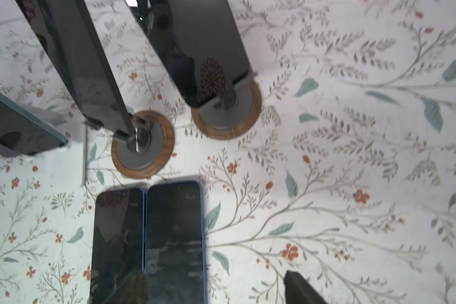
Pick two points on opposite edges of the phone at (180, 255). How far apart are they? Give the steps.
Actual size ≈ 7.1 cm
Endpoints: (144, 255), (204, 255)
Size in the image = 204 - 144 = 60 px
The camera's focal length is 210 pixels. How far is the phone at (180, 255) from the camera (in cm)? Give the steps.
Distance from the camera = focal length · actual size / size in the image = 210 · 7.1 / 60 = 24.9 cm
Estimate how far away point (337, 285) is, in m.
0.20
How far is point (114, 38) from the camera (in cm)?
35.3
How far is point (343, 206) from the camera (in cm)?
21.3
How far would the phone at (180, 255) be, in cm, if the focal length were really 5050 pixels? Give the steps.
Distance from the camera = focal length · actual size / size in the image = 5050 · 7.1 / 60 = 597.6 cm
